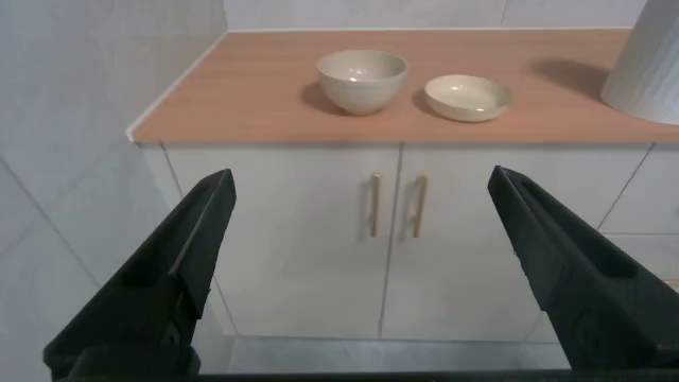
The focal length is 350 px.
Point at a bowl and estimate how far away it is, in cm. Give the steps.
Position in the image: (366, 89)
Opposite edges: (320, 82), (403, 82)
Apparent size = 403 - 320 = 83 px
True size ≈ 12.6 cm
Distance = focal length * true size / apparent size = 350 * 12.6 / 83 = 53.1 cm
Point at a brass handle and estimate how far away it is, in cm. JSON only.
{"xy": [422, 179], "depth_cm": 56.8}
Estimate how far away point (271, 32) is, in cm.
93.2
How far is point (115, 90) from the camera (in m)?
0.453
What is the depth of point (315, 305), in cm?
82.2
